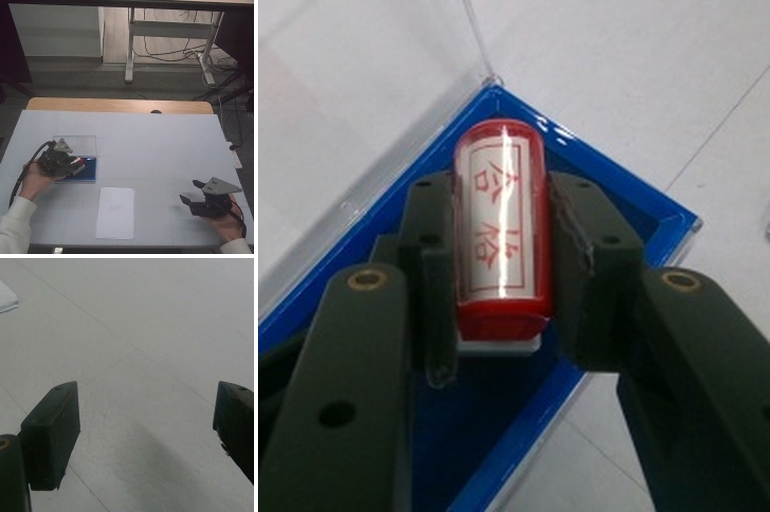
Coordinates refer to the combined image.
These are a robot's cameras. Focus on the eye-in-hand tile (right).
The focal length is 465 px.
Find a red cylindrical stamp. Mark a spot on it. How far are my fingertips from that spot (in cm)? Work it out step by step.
Where the fingertips would meet: pixel (487, 236), depth: about 10.8 cm
Red cylindrical stamp: pixel (500, 233), depth: about 10.1 cm
Ahead = object depth - fingertip depth = 10.1 - 10.8 = -0.7 cm
Right of the fingertips: about 0.2 cm
Down from the fingertips: about 0.0 cm
Distance = sqrt(ahead^2 + right^2 + down^2) = sqrt((-0.7)^2 + 0.2^2 + 0.0^2) = 0.7 cm
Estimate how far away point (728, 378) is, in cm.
5.8
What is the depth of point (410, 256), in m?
0.084
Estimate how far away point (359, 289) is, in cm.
7.7
